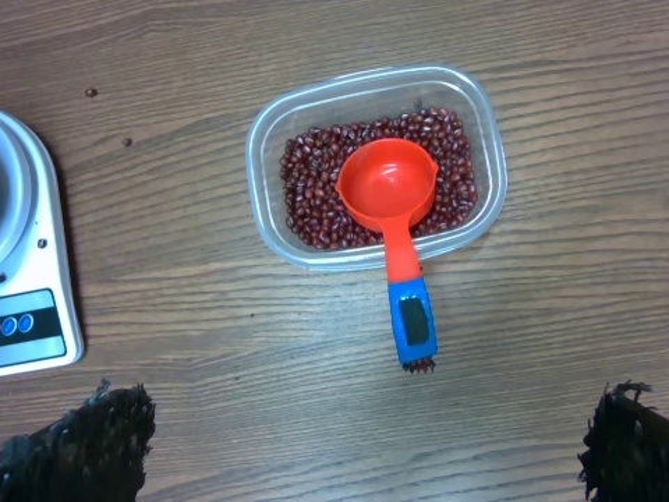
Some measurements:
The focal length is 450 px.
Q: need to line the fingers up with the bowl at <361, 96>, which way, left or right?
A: Easy: left.
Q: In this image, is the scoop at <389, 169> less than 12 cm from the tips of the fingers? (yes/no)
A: No.
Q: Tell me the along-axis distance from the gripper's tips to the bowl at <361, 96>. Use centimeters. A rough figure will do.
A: 24 cm in the pointing direction.
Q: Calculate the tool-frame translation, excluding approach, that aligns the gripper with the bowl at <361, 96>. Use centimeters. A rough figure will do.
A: It's 1 cm left and 4 cm up in the gripper's frame.
